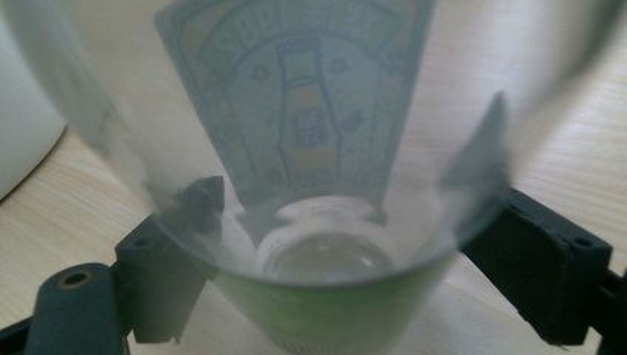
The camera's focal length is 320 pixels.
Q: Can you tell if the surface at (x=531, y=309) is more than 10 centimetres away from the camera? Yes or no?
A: no
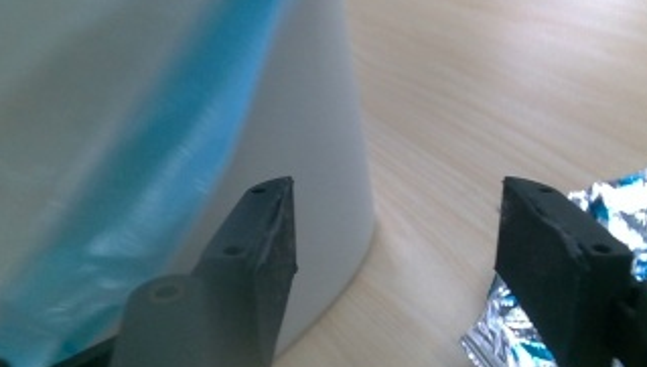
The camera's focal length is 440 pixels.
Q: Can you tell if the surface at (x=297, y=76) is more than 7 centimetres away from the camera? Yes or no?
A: yes
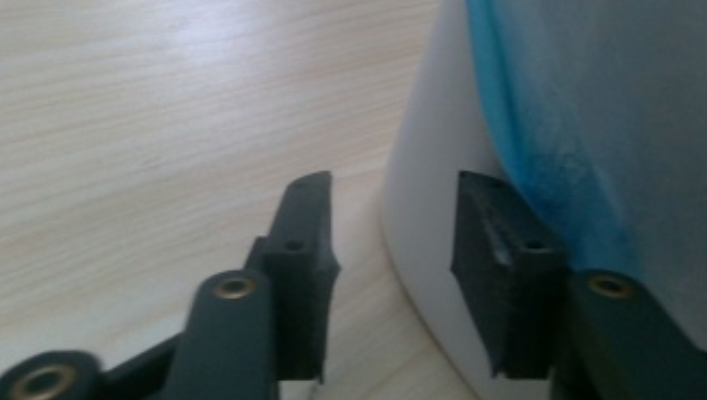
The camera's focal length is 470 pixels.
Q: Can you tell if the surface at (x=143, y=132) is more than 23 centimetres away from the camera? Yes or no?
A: no
